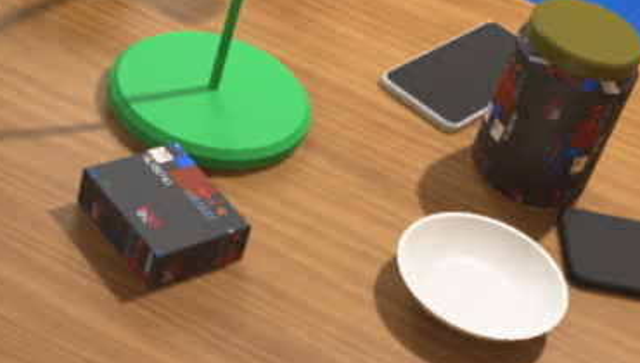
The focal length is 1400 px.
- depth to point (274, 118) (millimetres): 947
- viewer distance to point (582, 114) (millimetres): 916
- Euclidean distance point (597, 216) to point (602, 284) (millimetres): 68
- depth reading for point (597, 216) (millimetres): 969
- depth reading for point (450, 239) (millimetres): 906
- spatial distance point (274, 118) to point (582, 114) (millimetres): 205
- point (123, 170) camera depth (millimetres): 852
